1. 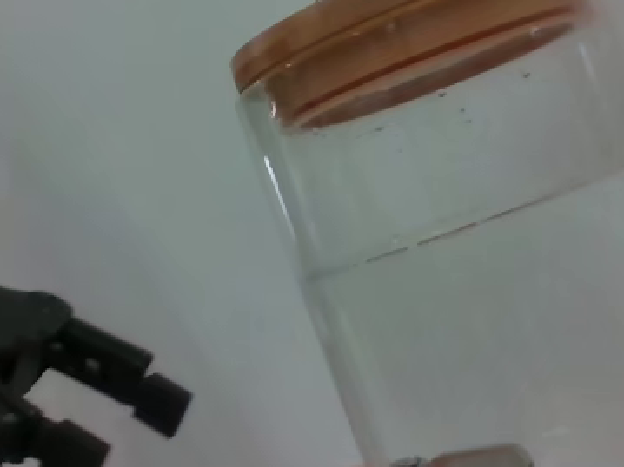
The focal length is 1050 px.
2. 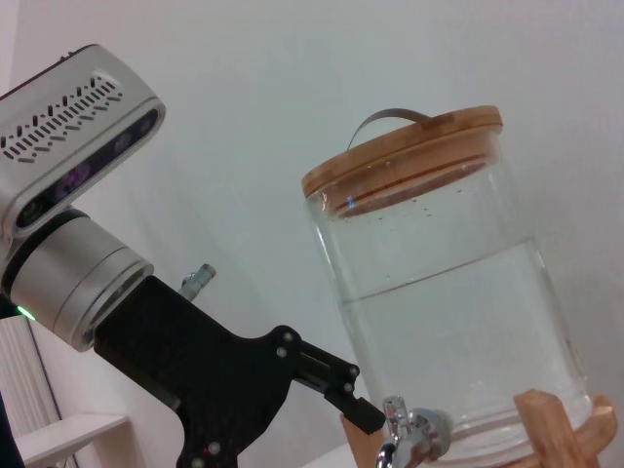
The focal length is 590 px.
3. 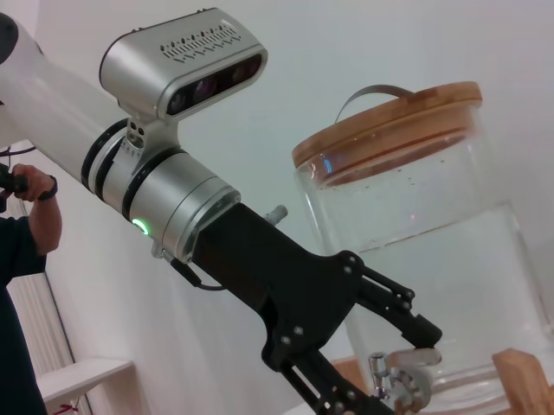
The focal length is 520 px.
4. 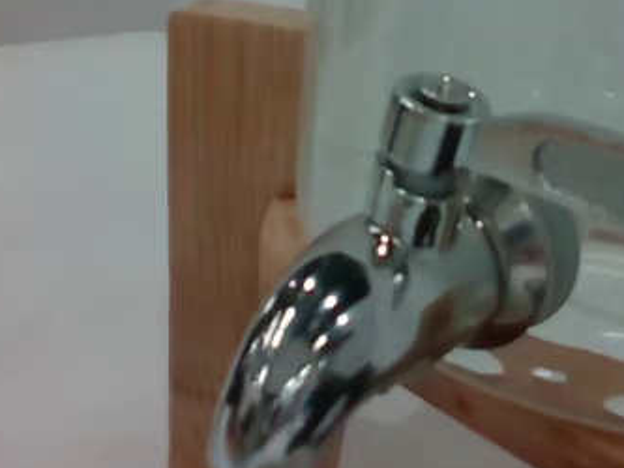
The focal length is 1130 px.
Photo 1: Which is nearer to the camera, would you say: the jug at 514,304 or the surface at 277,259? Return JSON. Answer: {"value": "jug at 514,304"}
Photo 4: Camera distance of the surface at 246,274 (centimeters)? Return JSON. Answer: {"value_cm": 27.9}
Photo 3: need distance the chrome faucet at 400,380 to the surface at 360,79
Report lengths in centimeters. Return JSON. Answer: {"value_cm": 38.4}
